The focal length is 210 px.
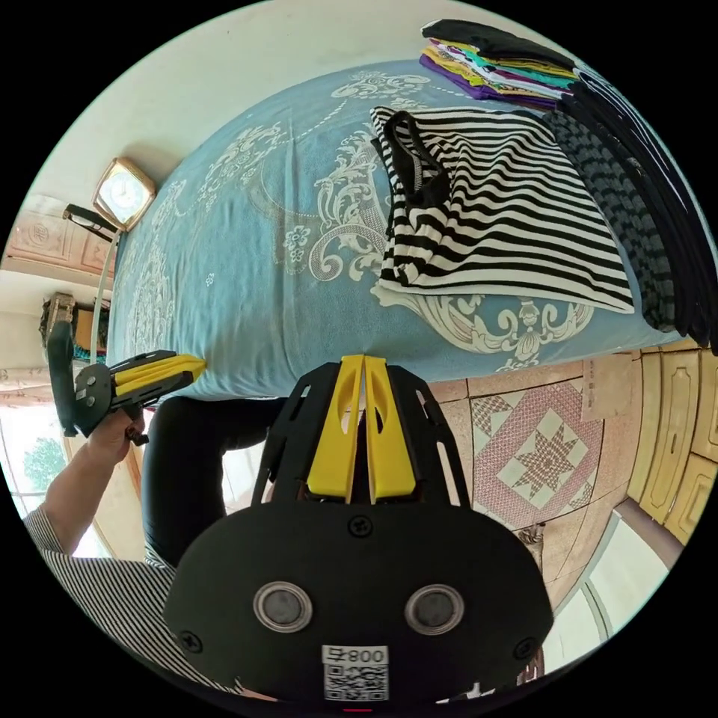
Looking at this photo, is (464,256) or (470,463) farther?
(470,463)

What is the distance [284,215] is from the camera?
202 mm

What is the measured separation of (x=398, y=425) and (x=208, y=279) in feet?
1.027

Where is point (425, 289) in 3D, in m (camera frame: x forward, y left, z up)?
(0.148, -0.048, 0.056)

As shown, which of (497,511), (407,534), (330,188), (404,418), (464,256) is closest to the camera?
(407,534)

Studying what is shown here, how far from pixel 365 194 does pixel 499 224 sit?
0.439ft

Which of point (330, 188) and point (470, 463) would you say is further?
point (470, 463)

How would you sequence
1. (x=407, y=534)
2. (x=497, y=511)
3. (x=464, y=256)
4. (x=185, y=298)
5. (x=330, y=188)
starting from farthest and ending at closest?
(x=497, y=511) > (x=185, y=298) > (x=330, y=188) > (x=464, y=256) > (x=407, y=534)

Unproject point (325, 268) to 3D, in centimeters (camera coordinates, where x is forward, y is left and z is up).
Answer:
(18.0, 3.3, 8.8)

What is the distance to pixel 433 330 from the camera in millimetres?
152

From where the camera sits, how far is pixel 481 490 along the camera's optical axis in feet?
1.774

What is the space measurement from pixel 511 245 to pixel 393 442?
16.7 cm

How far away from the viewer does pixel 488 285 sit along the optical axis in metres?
0.130

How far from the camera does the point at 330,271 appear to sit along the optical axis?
0.179 meters

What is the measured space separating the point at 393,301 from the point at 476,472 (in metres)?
0.646

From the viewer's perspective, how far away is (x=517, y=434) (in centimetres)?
51.5

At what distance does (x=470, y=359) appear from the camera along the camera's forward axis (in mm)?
157

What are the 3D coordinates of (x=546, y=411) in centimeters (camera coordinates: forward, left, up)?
(48.8, -57.5, -14.8)

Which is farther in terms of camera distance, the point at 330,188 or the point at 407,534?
the point at 330,188

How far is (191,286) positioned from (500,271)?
39.0cm

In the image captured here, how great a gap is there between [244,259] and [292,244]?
2.85 inches

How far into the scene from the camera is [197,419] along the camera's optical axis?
0.267m

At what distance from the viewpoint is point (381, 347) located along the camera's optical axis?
164 mm
